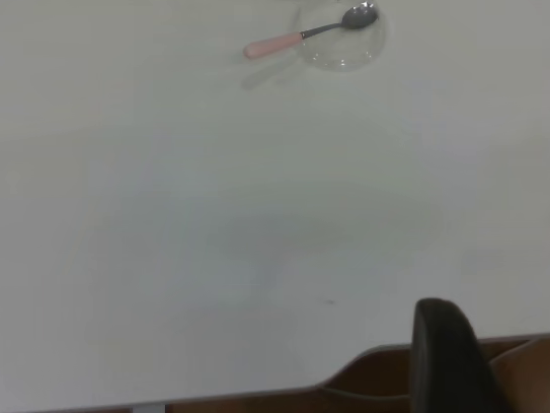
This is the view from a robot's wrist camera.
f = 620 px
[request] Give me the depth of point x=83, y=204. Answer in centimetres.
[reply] 51.3
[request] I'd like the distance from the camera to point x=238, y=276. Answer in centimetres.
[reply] 48.7
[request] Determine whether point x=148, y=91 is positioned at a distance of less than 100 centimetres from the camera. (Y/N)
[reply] Y
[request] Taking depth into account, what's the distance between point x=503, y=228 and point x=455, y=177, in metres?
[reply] 0.057
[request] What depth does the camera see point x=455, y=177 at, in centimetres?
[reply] 51.7
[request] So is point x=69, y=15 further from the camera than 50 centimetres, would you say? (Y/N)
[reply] Y
